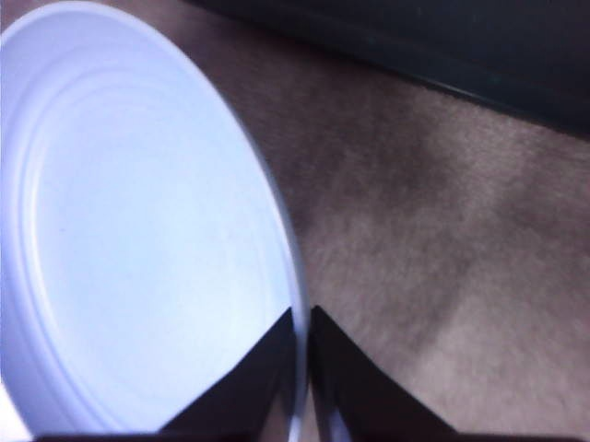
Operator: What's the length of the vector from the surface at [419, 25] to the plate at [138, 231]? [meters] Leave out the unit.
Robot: 0.133
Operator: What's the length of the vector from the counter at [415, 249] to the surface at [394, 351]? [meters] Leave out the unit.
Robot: 0.043
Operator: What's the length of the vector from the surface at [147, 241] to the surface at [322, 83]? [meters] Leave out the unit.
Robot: 0.097
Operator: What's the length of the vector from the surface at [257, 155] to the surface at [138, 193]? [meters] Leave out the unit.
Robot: 0.078
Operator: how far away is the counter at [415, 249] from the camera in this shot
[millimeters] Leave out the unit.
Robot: 164
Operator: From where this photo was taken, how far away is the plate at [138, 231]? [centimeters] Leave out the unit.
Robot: 16.5
